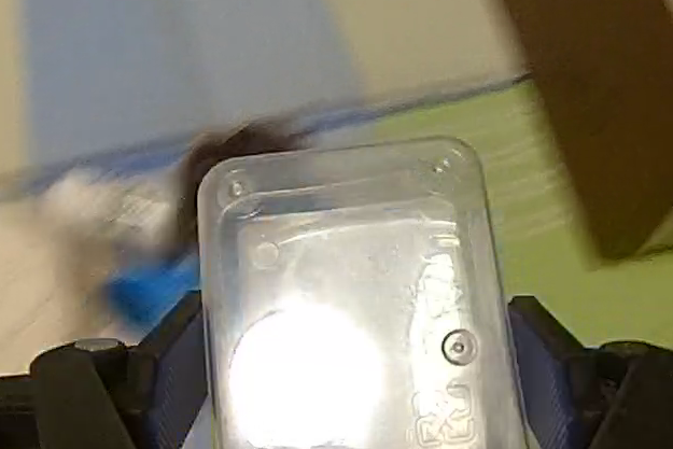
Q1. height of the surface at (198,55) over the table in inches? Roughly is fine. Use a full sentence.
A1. Relative to the table, the height of the surface at (198,55) is 0 inches.

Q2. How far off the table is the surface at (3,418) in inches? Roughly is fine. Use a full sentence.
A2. The surface at (3,418) is 7 inches above the table.

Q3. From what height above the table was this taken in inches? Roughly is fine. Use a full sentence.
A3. The lens's height over the table is 11 inches.

